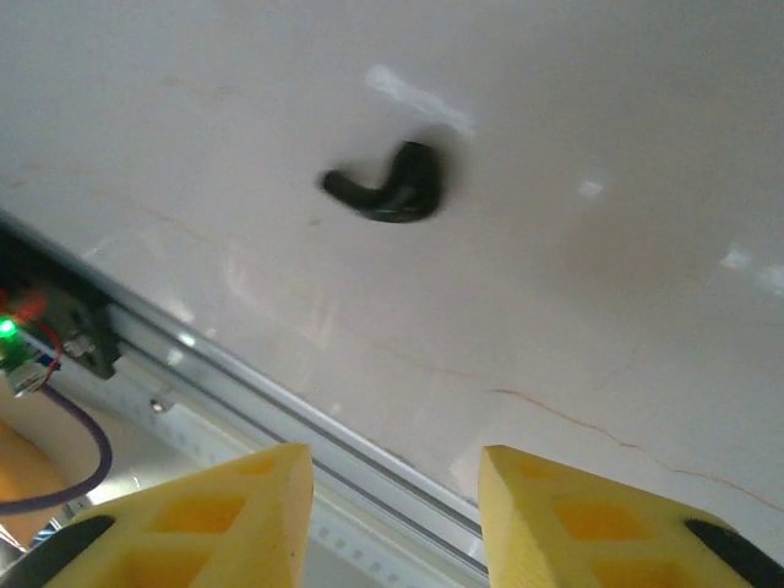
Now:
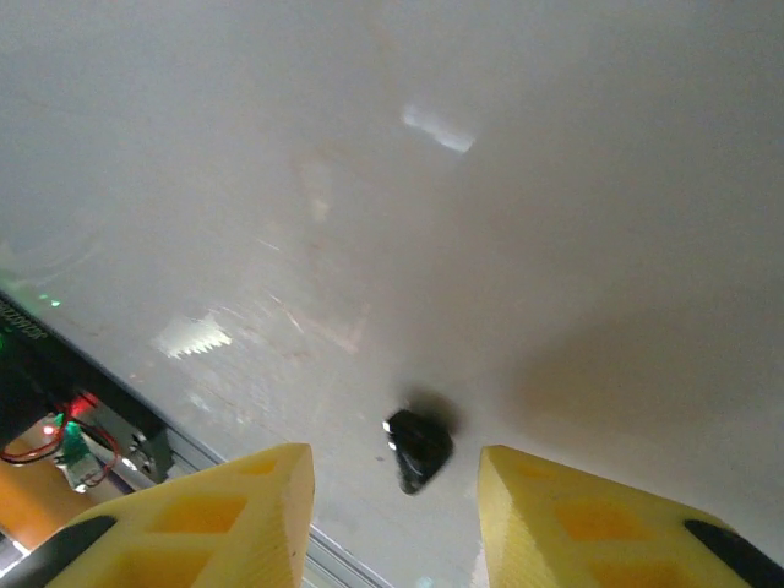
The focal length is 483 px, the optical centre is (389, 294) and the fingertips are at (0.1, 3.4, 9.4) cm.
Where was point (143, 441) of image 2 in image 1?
[85, 320]
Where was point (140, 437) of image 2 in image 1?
[81, 315]
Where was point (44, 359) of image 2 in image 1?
out of view
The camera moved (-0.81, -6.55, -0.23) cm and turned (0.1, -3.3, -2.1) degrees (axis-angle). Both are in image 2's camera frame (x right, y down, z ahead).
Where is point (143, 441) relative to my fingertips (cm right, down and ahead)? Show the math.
In image 1: (85, 320)
Lens distortion: small
Without the rotation = (85, 320) rotated by (-0.1, 3.3, 2.1) degrees = (122, 310)
Parallax in y = 310 - 441 = -131 px
Pixels from centre = 310 - 294 = 16 px
Depth = (focal length × move down - pixels from centre × move ahead) / parallax = (483 × (-6.55) - 16 × (-0.23)) / (-131) = (-3163.65 - (-3.68)) / (-131) = -3159.97 / (-131) = 24.1 cm
Right of the camera = (x - centre x) × depth / focal length = (143 - 389) × 24.1 / 483 = -12.3 cm
Down from the camera = (y - centre y) × depth / focal length = (441 - 294) × 24.1 / 483 = 7.3 cm
From the fingertips = (right, down, depth) - fingertips = (-12.3, 7.3, 24.1) - (0.1, 3.4, 9.4) = (-12.4, 3.9, 14.7) cm
Between the fingers? no
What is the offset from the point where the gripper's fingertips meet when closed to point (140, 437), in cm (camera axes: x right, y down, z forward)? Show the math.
In image 1: (81, 315)
Lens distortion: small
Without the rotation = (81, 315) rotated by (-0.1, 3.3, 2.1) degrees = (118, 305)
Parallax in y = 305 - 437 = -132 px
Pixels from centre = 305 - 294 = 11 px
Depth = (focal length × move down - pixels from centre × move ahead) / parallax = (483 × (-6.55) - 11 × (-0.23)) / (-132) = (-3163.65 - (-2.53)) / (-132) = -3161.12 / (-132) = 23.9 cm
Right of the camera ≈ -12.5 cm
Down from the camera ≈ 7.2 cm
From the fingertips = (right, down, depth) - fingertips = (-12.5, 7.2, 23.9) - (0.1, 3.4, 9.4) = (-12.6, 3.8, 14.5) cm
Between the fingers? no
